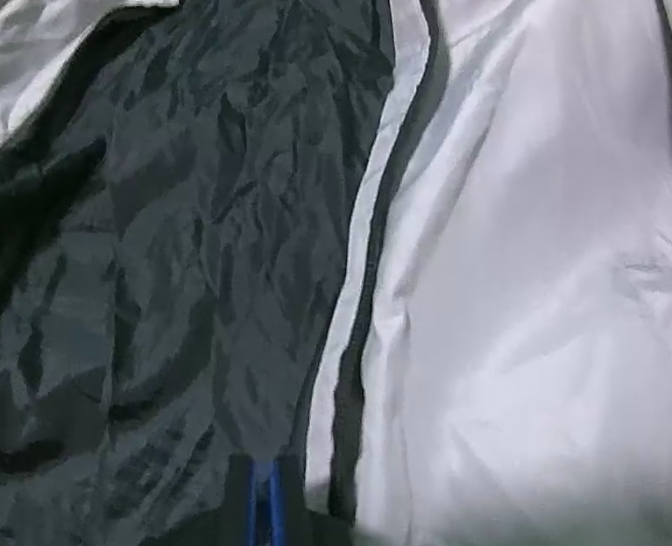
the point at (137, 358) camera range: 20 cm
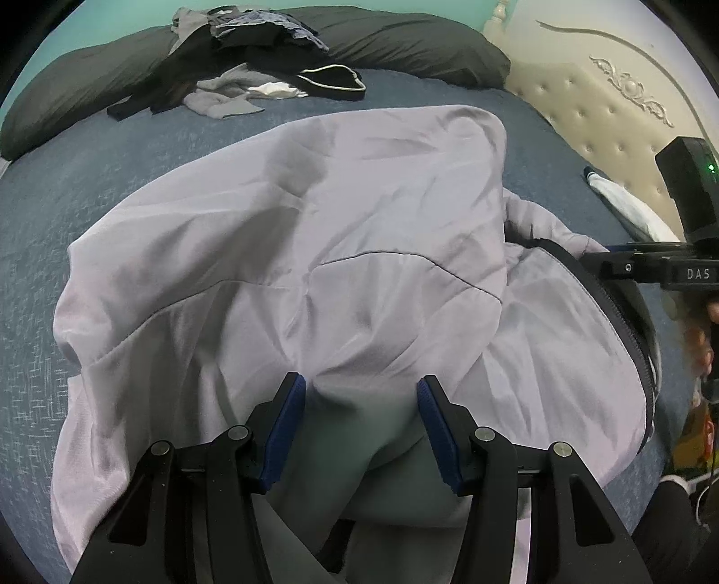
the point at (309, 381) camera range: 11 cm
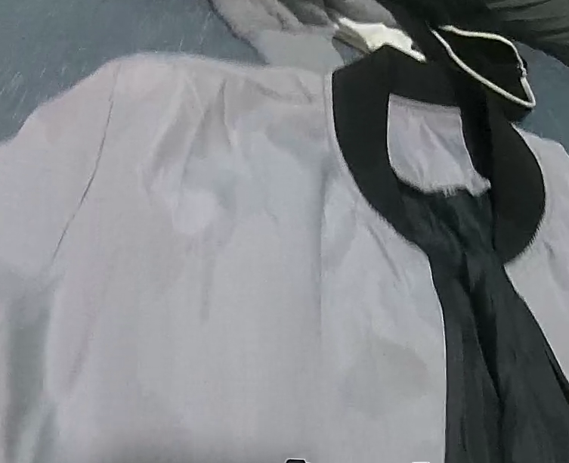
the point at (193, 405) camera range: 15 cm
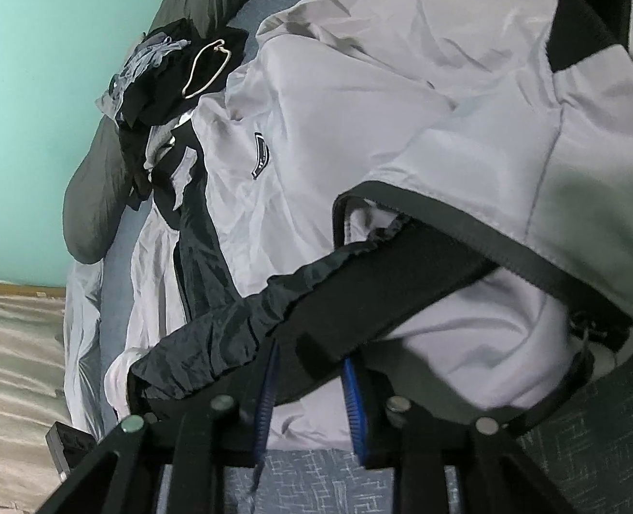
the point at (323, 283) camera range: 13 cm
